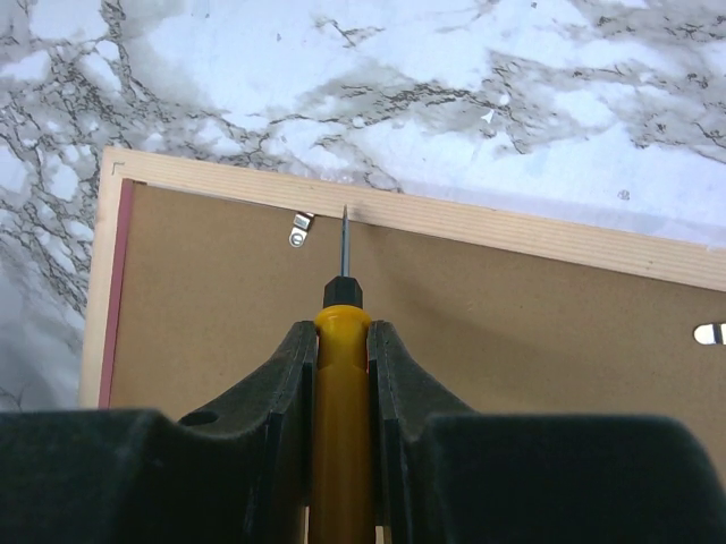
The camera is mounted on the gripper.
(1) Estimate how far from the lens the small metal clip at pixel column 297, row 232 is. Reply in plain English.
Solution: Somewhere near 213 mm.
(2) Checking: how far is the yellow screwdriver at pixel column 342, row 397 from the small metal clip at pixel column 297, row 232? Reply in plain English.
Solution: My estimate is 118 mm.
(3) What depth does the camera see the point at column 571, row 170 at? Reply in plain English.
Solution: Depth: 187 mm.
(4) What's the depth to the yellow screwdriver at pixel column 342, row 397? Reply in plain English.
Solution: That's 110 mm.
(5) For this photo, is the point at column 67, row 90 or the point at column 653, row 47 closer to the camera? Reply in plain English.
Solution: That would be the point at column 653, row 47.
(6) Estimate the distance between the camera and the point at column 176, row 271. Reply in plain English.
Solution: It's about 233 mm away.
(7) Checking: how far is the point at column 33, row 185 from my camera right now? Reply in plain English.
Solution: 271 mm, roughly.
